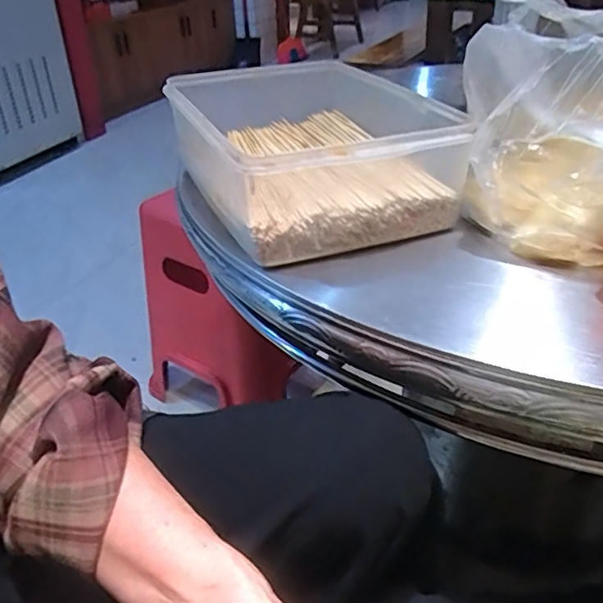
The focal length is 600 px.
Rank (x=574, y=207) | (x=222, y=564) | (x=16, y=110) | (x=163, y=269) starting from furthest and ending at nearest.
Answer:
(x=16, y=110) > (x=163, y=269) > (x=574, y=207) > (x=222, y=564)

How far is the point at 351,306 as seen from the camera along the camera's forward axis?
397 millimetres

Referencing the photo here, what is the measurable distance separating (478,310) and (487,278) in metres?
0.043

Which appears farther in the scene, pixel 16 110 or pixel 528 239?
pixel 16 110

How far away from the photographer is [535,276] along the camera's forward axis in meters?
0.428

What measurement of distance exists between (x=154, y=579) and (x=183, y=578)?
1.6cm

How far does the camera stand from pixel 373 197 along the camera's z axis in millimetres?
466

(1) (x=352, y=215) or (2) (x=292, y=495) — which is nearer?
(2) (x=292, y=495)

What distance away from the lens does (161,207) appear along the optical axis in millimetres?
1082

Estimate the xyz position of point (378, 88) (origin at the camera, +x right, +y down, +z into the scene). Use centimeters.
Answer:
(7.4, -20.5, 57.2)

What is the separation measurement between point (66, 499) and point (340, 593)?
16.9 centimetres

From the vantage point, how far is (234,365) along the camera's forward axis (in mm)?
1153

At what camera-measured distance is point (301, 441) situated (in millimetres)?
380

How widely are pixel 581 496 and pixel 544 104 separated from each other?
1.691ft

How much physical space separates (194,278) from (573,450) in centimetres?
85.8

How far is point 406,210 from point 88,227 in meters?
2.119

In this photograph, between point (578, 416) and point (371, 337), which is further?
point (371, 337)

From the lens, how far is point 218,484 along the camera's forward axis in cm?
35.1

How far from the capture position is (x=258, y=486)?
0.357 meters

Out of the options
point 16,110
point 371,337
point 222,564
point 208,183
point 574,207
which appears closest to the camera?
point 222,564

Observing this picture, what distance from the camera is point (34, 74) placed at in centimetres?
253.9

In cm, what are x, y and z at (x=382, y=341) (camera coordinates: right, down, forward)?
(5.1, 2.5, 37.6)

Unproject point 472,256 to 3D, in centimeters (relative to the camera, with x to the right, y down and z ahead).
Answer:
(13.0, -3.5, 45.4)
